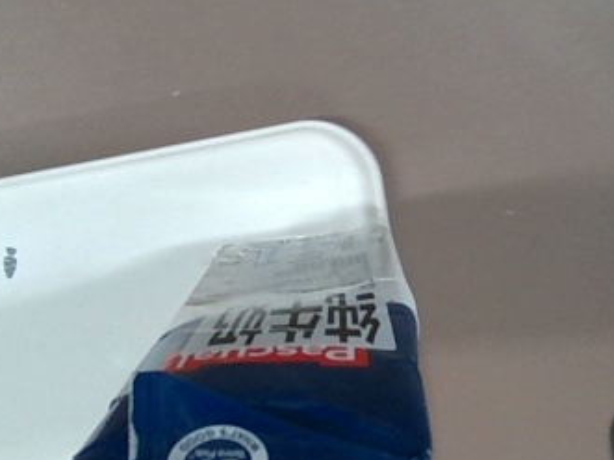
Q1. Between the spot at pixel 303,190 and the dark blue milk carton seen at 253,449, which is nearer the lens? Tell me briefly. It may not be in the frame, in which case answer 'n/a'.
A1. Going with the dark blue milk carton seen at 253,449.

